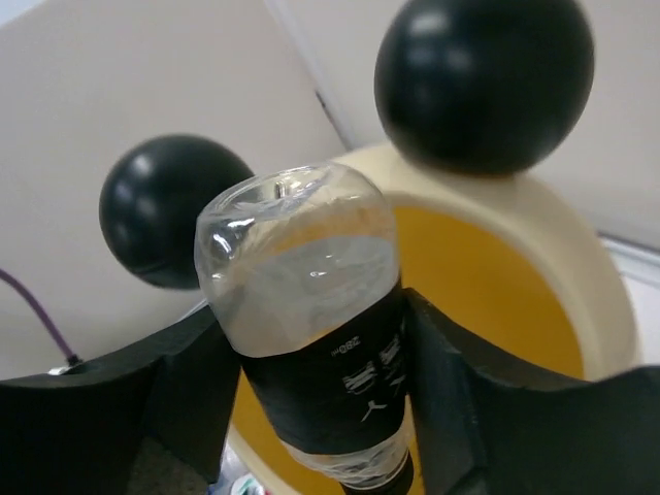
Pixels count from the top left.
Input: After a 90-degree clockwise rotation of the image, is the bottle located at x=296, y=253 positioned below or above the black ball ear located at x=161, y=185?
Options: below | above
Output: below
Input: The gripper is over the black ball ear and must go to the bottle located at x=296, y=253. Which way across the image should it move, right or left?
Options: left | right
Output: right
